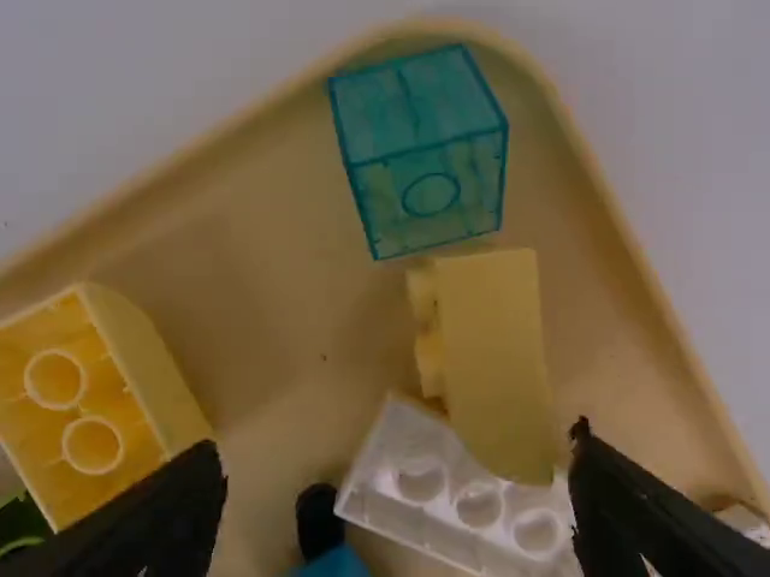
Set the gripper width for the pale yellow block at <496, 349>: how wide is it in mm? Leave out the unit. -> 26
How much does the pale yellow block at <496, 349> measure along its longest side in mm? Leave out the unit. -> 44
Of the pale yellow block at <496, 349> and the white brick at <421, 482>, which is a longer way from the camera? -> white brick
